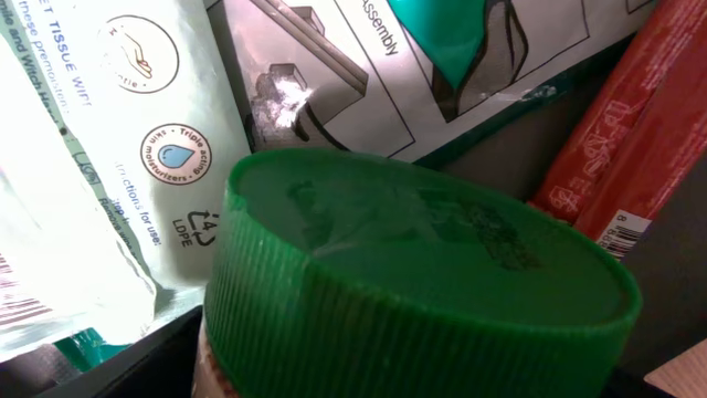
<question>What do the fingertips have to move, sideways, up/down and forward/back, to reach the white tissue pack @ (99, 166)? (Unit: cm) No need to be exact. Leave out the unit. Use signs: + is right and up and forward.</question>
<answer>-5, 5, -1</answer>
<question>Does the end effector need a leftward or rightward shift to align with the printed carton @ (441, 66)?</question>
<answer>right</answer>
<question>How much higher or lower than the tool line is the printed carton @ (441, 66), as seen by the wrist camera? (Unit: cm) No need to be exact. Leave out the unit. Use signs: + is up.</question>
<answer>6</answer>
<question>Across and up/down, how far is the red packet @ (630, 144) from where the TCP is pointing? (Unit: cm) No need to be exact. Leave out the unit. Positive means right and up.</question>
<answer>6, 5</answer>
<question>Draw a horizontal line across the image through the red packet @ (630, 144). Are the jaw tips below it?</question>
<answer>yes</answer>
